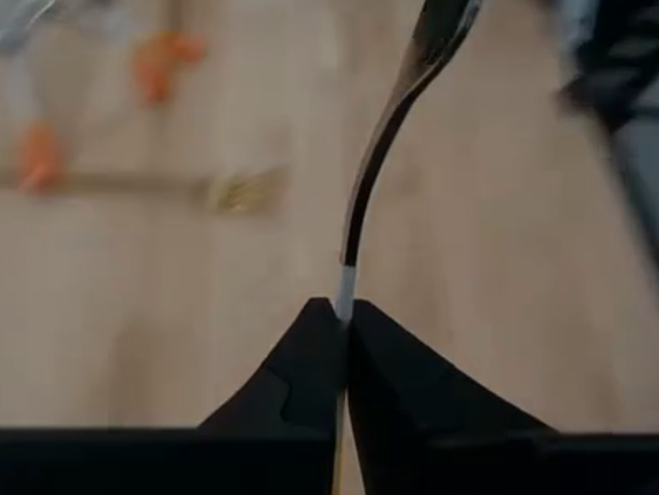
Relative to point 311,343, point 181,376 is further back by 0.20 metres.
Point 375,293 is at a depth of 0.32 metres.
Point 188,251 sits 0.32 metres from the camera.
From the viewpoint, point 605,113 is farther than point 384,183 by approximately 0.07 metres.
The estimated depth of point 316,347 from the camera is 0.08 metres.
